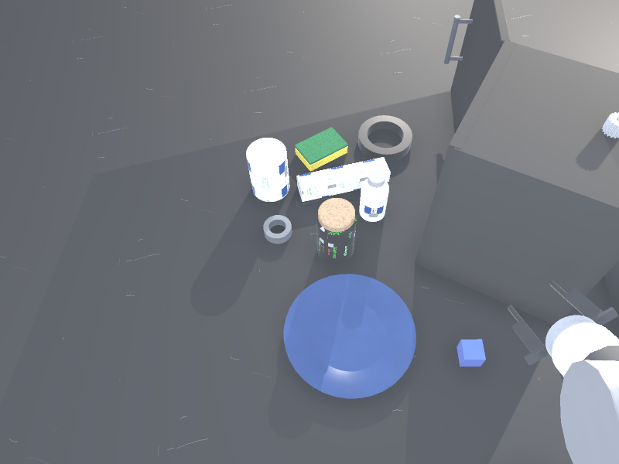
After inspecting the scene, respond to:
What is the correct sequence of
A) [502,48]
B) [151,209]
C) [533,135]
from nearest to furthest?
[533,135] < [502,48] < [151,209]

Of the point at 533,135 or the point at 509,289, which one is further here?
the point at 509,289

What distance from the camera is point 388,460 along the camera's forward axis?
75.0 cm

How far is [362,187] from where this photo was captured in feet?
3.054

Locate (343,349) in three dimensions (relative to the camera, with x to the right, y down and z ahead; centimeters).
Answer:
(5.5, 19.1, 84.0)

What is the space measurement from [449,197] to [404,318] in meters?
0.226

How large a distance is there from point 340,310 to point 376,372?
12.2 cm

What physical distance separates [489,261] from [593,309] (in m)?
0.202

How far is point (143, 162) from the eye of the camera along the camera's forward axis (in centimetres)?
107.7

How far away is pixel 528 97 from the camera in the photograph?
71.8 cm

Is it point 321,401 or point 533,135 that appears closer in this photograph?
point 533,135

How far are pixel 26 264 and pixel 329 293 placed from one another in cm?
55.9

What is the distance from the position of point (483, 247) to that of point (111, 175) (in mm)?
738

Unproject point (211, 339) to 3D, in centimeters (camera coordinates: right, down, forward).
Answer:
(-16.3, 18.0, 85.8)

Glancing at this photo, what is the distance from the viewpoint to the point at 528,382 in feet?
2.647

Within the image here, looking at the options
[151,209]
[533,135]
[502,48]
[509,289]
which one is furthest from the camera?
[151,209]

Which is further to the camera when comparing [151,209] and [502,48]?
[151,209]

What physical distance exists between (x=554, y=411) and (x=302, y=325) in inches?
16.01

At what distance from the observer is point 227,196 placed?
1022 mm

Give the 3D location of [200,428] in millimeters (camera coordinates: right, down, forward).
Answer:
(-165, 297, 781)

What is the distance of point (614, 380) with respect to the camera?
17.17 inches

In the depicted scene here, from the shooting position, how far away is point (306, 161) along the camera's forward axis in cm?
104.4

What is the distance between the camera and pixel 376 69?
1219 millimetres
